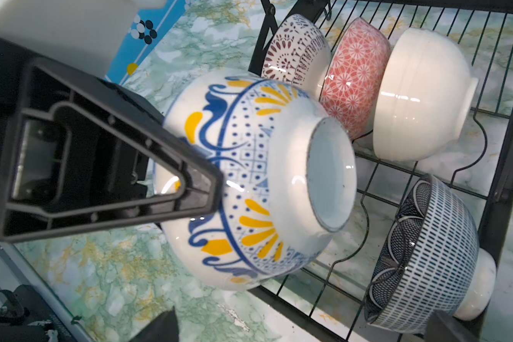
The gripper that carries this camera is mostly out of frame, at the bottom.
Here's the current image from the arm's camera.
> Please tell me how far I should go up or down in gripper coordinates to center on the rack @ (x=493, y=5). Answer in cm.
Move the gripper 12.5 centimeters up.
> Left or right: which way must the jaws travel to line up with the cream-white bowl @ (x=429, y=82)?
The answer is right.
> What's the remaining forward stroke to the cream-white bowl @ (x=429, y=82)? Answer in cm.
The cream-white bowl @ (x=429, y=82) is 15.1 centimeters ahead.
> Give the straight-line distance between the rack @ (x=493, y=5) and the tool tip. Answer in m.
roughly 0.418 meters
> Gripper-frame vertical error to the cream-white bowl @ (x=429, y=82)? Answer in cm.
Move 6.1 centimeters up.
